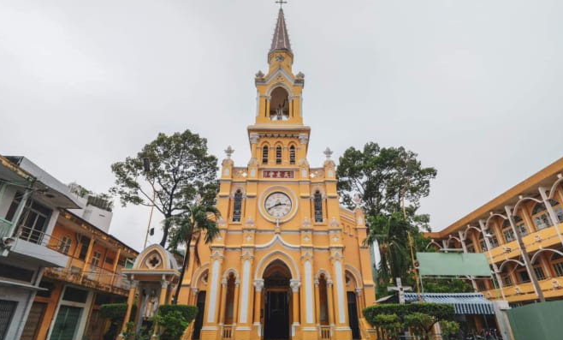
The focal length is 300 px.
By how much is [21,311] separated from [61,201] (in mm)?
4134

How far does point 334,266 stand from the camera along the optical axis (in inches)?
637

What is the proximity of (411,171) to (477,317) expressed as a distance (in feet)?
45.0

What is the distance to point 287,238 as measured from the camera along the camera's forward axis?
17140 millimetres

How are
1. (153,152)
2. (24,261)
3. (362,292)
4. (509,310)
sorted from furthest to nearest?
(153,152) > (362,292) > (509,310) > (24,261)

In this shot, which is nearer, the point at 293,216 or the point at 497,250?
the point at 293,216

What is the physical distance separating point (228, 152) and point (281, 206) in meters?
5.06

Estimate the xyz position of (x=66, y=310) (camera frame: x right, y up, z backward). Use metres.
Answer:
(-11.09, -7.23, -15.21)

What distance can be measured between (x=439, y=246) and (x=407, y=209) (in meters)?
8.91

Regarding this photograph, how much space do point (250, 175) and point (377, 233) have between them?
826cm

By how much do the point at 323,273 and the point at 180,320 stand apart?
26.0ft

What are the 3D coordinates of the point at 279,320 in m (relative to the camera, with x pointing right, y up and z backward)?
(-0.13, -8.30, -16.46)

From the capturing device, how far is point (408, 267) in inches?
714

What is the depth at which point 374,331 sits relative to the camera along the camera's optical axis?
1267 centimetres

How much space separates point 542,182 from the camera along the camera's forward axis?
1867cm

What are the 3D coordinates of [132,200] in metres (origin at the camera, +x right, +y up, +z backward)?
(-9.84, -2.04, -19.59)

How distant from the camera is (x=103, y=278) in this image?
698 inches

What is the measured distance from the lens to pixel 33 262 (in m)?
11.1

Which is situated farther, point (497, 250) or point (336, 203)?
point (497, 250)

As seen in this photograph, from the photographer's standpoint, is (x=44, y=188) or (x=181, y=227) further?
(x=181, y=227)

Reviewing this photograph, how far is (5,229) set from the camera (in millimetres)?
9482

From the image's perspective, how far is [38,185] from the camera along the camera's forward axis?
10.7 m

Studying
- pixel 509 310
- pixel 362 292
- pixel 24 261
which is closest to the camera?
pixel 24 261
